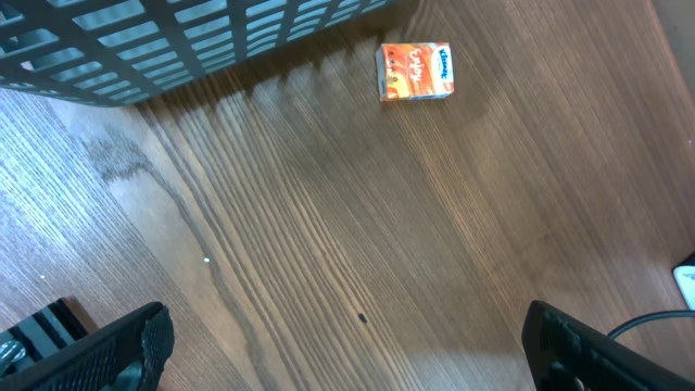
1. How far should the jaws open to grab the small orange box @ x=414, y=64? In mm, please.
approximately 52 mm
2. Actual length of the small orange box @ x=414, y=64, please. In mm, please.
approximately 76 mm
